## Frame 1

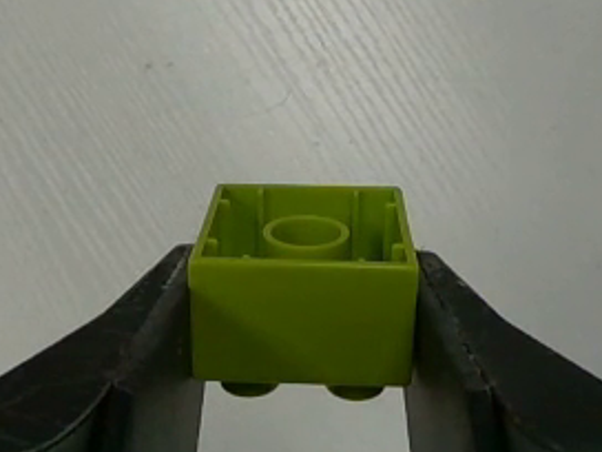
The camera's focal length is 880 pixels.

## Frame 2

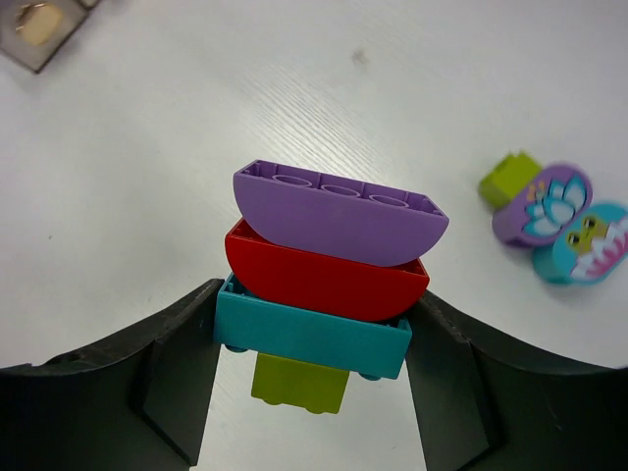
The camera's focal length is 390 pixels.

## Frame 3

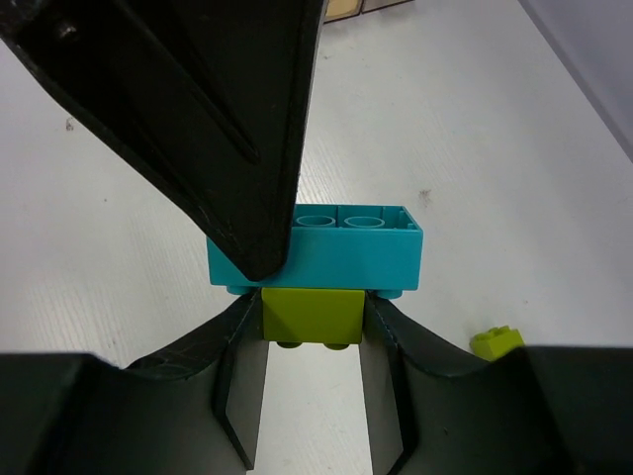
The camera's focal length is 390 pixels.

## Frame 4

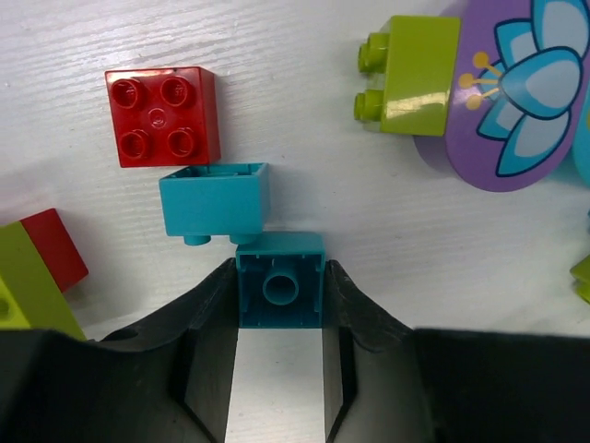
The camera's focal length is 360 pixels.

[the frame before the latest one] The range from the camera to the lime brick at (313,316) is 12 cm.
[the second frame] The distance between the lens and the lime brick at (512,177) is 26 cm.
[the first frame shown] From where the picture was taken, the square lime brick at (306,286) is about 12 cm away.
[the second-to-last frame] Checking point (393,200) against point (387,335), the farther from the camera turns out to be point (393,200).
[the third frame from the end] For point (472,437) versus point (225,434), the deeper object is point (225,434).
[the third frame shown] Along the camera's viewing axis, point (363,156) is 40 cm out.
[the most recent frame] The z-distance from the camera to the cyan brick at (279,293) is 13 cm.
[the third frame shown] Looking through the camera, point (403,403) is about 7 cm away.
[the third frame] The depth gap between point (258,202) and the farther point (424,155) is 31 cm.
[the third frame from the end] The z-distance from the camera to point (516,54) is 31 cm.
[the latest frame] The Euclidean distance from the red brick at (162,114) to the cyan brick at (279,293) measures 7 cm.
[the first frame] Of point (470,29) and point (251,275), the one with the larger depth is point (470,29).
